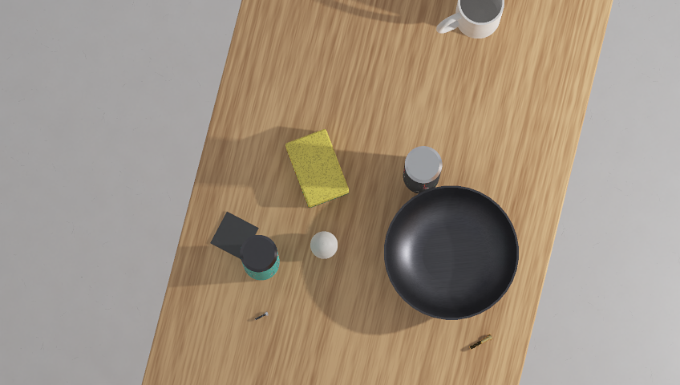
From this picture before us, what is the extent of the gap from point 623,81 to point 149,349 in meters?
0.960

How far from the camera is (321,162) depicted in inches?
167.19

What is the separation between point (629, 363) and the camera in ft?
16.822

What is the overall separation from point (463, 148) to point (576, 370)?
95.4 cm

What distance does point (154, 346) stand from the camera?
4.245 metres

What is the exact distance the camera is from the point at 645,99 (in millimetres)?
5184

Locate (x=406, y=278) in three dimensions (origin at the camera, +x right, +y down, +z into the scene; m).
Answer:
(0.096, 0.125, 4.238)

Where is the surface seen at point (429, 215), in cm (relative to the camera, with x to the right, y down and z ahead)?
(13.0, 3.3, 425.5)

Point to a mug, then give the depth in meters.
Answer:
(474, 18), 4.299 meters

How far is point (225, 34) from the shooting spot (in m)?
5.199

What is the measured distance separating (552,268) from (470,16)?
3.122 feet

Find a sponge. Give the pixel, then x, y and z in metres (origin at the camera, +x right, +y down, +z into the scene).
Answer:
(317, 168), at (-0.033, -0.034, 4.245)

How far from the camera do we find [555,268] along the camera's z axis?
5.148 metres

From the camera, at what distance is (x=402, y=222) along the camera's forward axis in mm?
4237

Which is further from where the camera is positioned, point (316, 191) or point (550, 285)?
point (550, 285)

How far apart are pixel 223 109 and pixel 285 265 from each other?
24.6cm

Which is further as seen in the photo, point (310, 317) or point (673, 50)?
point (673, 50)

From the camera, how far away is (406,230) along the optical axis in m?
4.246

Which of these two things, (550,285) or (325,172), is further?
(550,285)
